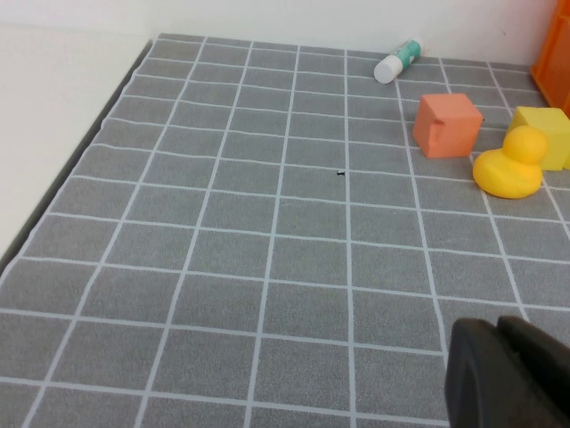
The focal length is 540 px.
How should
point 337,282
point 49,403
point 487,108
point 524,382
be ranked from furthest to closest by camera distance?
point 487,108 → point 337,282 → point 49,403 → point 524,382

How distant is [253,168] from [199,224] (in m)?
0.076

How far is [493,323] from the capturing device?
30.0cm

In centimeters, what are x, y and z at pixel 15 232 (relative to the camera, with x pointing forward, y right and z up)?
(34.0, -16.7, -0.7)

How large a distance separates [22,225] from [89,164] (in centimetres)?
7.6

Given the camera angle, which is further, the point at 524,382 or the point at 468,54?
the point at 468,54

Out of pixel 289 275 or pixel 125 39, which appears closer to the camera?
pixel 289 275

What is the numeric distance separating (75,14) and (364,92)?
33.1cm

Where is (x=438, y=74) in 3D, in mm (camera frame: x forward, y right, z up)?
(547, 158, 148)

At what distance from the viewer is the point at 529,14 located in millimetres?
536

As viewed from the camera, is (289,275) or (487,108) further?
(487,108)

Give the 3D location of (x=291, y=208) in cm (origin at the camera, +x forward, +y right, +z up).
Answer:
(37.2, 0.7, 0.9)

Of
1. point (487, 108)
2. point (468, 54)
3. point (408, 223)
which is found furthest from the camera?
point (468, 54)

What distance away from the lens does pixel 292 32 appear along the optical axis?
576 mm

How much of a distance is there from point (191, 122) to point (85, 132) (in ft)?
0.278

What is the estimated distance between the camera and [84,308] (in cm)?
29.7

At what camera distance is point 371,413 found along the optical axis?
0.842 feet

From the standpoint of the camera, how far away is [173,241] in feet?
1.119

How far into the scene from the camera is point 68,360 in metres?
0.271

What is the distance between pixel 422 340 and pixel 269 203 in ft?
0.465

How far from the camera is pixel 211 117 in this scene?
1.520 ft

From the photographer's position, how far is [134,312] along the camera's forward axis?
0.970ft
